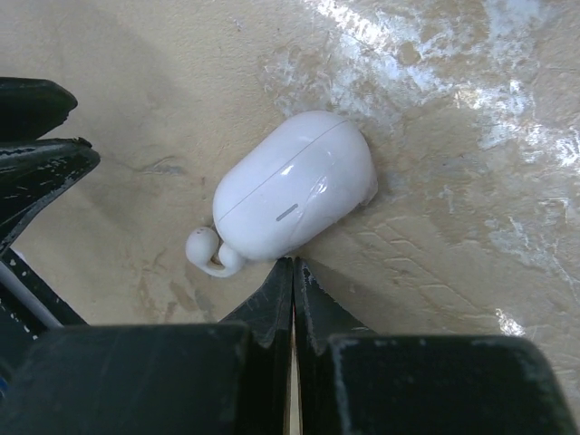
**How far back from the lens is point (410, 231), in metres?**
0.133 metres

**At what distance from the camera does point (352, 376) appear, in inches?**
1.2 inches

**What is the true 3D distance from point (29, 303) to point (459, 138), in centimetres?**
28.2 centimetres

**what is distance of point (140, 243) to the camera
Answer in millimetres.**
186 millimetres

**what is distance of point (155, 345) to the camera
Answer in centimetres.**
3.3 centimetres

